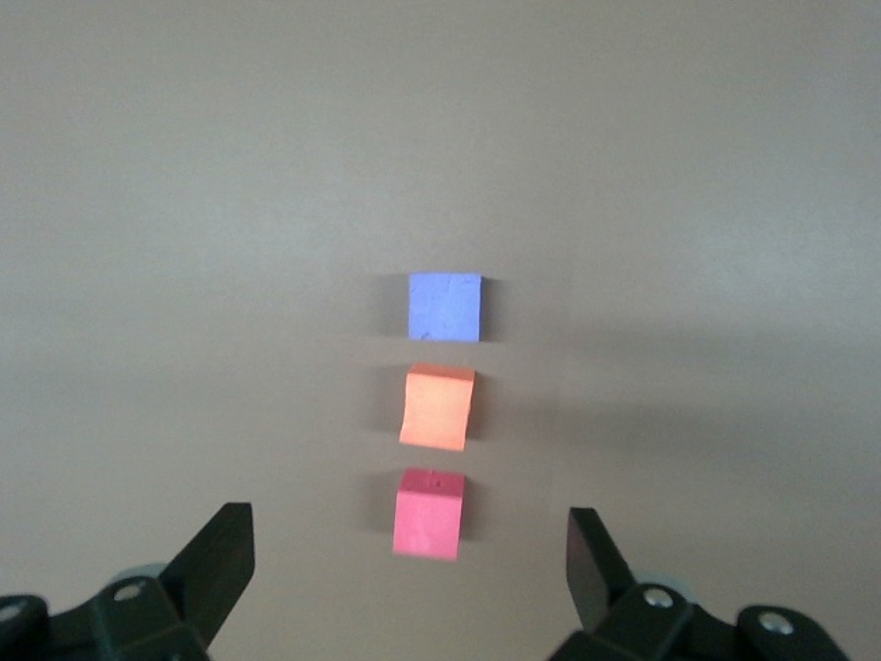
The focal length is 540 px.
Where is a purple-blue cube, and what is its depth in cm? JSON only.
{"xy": [445, 299], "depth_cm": 46.2}
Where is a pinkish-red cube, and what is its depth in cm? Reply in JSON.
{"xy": [430, 495], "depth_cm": 48.3}
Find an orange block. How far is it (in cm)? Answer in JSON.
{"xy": [438, 389], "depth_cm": 47.1}
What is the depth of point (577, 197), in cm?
50.2
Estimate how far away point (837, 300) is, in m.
0.499
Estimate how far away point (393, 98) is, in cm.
50.1
